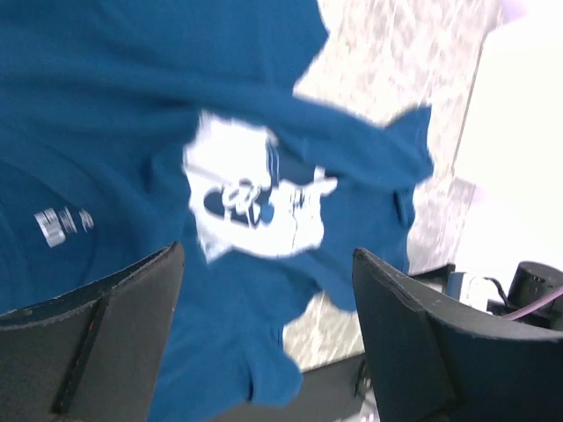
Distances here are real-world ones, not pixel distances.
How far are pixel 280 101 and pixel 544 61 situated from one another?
0.506 metres

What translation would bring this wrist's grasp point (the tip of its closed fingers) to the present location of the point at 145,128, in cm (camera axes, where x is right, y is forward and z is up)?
(-9.3, 10.2, 8.0)

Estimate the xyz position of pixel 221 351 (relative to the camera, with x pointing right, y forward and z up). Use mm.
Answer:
(-61, 355, -143)

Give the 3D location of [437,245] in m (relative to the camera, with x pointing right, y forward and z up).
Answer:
(0.337, 0.734, -0.070)

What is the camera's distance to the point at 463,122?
67.9 centimetres

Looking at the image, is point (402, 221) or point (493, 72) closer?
point (402, 221)

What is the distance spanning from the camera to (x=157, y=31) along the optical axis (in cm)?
24.2

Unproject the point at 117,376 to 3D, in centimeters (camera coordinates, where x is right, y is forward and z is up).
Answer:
(-4.4, 9.1, -4.4)

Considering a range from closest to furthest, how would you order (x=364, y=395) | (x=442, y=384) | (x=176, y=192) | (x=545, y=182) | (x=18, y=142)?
(x=442, y=384) → (x=18, y=142) → (x=176, y=192) → (x=545, y=182) → (x=364, y=395)

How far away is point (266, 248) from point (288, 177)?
0.080 meters

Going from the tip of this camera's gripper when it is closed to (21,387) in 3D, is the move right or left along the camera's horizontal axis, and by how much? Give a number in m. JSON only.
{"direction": "left", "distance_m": 0.040}

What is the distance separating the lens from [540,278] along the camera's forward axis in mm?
436

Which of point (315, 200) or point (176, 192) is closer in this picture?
point (176, 192)

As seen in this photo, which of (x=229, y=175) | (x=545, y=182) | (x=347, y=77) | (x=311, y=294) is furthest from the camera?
(x=545, y=182)

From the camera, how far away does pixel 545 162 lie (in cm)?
55.2

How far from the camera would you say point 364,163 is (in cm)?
46.4

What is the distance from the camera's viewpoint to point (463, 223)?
2.699 ft

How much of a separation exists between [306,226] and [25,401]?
0.359 metres

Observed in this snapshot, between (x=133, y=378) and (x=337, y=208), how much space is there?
36.9cm

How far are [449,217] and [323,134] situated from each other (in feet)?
1.610

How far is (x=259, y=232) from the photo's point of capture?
14.19 inches

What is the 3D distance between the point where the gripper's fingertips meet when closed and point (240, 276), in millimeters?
214

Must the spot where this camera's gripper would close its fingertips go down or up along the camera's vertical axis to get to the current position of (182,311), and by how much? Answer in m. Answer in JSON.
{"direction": "down", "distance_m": 0.072}

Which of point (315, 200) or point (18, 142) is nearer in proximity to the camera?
point (18, 142)

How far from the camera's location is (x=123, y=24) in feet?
0.742

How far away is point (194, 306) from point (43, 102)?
20.3cm

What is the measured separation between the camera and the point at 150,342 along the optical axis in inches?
4.48
